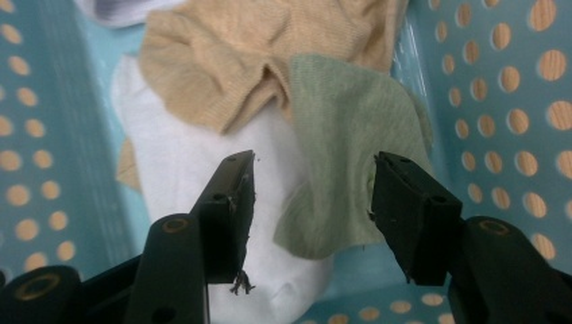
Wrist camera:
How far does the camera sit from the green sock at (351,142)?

The estimated depth of the green sock at (351,142) from the camera is 4.8 in.

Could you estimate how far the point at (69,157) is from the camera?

The depth of the point at (69,157) is 5.9 in.

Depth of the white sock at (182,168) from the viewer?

The estimated depth of the white sock at (182,168) from the camera is 5.2 in.

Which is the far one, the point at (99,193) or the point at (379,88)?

When the point at (99,193) and the point at (379,88) are compared by camera distance, the farther is the point at (99,193).

